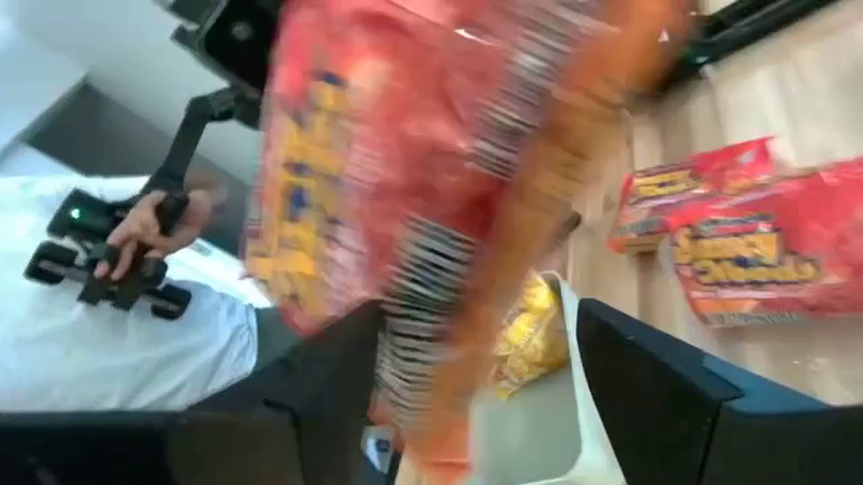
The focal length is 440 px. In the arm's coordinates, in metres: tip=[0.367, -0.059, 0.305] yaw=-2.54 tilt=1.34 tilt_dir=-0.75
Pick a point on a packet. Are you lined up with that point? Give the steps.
Packet: pixel (445, 202)
Where the gripper would land if lowered vertically: (482, 316)
Error right in the image ≈ 0.011 m, ignoring height (the point only appears left of the landing spot because of the viewpoint)
Error up in the image ≈ 0.013 m
Image right, in the arm's axes = (cos(yaw), sin(yaw)) = (cos(-2.54), sin(-2.54)) = (-0.824, -0.566)
Image up, in the arm's axes = (-sin(yaw), cos(yaw)) = (0.566, -0.824)
Move = error right × image right + error up × image up = 0.011 × (-0.824, -0.566) + 0.013 × (0.566, -0.824) = (-0.002, -0.017) m
Goal = tip + move = (0.367, -0.059) + (-0.002, -0.017) = (0.365, -0.076) m
Length of the move = √((-0.002)² + (-0.017)²) = 0.017 m
Lined up (within 0.02 m)? 0.017 < 0.02, so yes
